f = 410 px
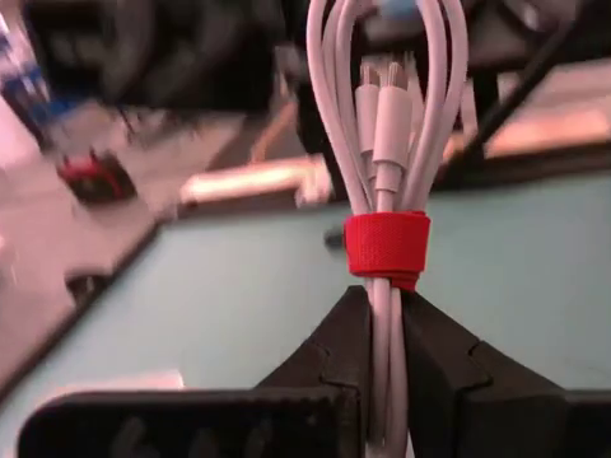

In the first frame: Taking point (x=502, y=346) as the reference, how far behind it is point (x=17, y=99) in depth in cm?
495.6

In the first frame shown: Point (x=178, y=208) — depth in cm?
84.2

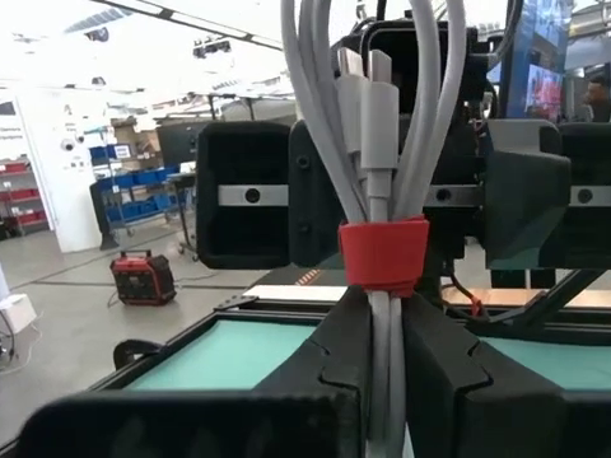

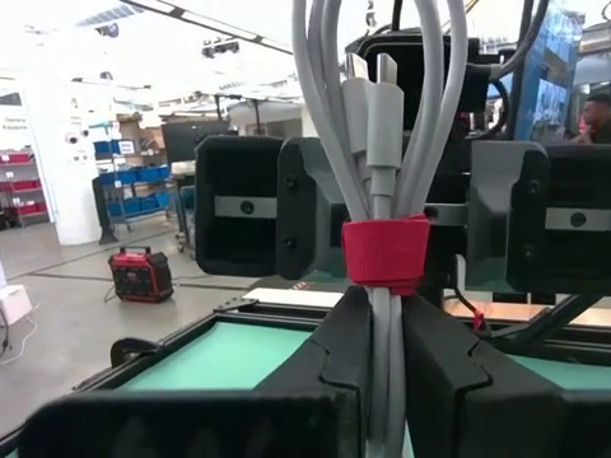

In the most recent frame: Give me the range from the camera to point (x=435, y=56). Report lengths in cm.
9.9

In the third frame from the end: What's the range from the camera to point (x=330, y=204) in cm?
69.9

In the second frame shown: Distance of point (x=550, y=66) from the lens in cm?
95.2

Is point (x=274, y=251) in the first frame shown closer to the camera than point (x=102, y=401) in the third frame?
no

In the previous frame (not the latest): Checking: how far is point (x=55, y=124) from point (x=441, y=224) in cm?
651.2

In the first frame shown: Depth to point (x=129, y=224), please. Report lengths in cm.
334.7

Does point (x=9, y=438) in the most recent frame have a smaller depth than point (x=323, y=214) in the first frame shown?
yes

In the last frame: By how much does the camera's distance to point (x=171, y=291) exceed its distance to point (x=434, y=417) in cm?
387.4

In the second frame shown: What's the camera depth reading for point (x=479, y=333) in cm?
60.5

